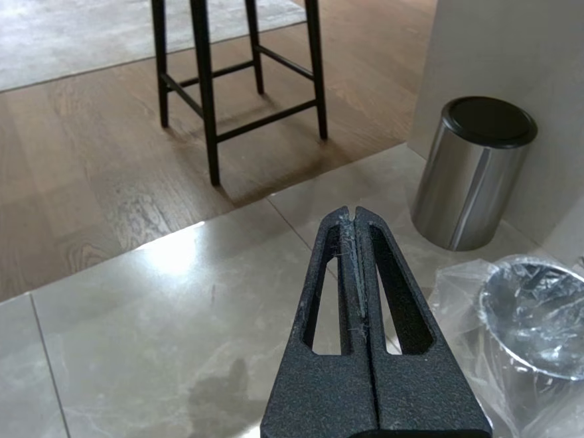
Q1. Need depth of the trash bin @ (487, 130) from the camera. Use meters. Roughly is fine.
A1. about 0.94 m

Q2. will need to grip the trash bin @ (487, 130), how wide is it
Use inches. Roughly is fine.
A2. about 8 in

